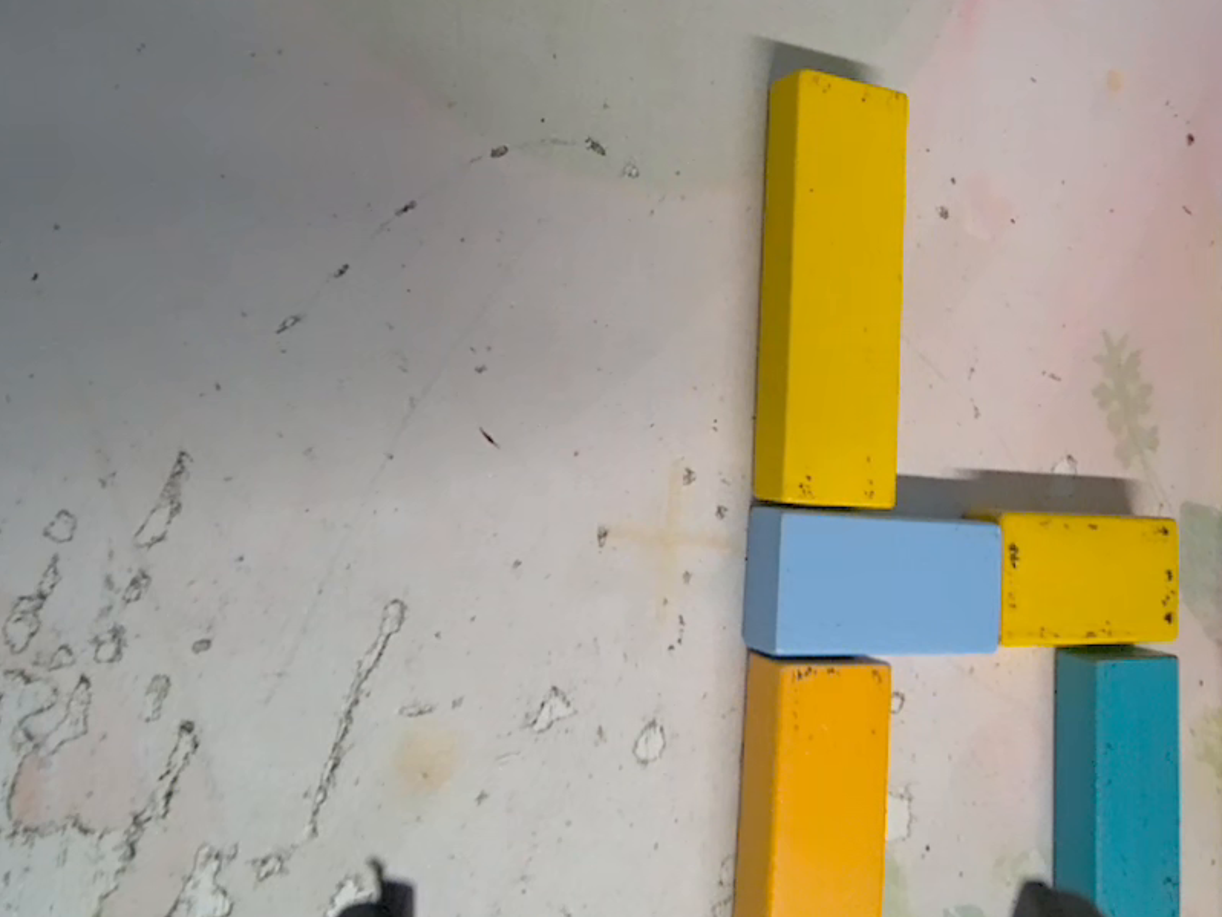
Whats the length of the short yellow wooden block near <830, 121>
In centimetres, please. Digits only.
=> 8.8
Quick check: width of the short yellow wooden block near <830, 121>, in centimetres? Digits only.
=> 3.2
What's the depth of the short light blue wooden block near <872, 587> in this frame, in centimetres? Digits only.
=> 22.5
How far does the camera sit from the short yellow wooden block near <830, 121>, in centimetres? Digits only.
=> 22.9
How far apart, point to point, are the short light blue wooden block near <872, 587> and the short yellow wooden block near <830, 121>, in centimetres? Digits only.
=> 9.6
